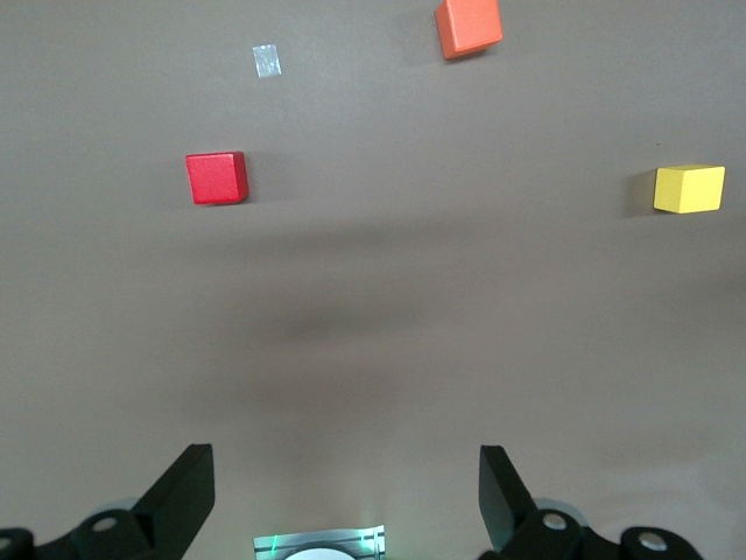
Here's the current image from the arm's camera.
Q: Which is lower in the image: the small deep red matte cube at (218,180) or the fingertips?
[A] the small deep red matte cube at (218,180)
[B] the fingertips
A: B
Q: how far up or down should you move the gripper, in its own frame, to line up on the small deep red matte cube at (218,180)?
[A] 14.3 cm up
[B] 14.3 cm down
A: A
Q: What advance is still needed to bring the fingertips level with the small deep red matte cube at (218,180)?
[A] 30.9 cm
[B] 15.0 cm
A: A
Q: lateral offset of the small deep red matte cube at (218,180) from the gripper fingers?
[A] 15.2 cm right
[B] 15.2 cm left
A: B
